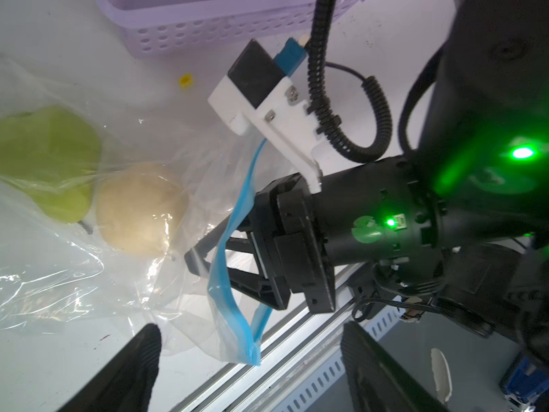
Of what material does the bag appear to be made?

The bag appears to be made of clear plastic.

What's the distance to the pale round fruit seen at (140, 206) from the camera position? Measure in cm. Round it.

19 centimetres

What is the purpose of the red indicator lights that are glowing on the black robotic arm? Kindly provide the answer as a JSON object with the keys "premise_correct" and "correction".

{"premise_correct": false, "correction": "The lights glowing on the black robotic arm are green, not red, and their purpose cannot be determined from the photo."}

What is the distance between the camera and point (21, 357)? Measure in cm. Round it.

20 centimetres

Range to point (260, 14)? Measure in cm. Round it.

18 centimetres

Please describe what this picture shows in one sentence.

A black robotic gripper is positioned at the blue-edged opening of a clear bag containing a green pear-shaped item and a pale round item, with a purple basket nearby on a white surface.

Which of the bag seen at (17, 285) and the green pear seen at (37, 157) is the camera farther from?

the bag

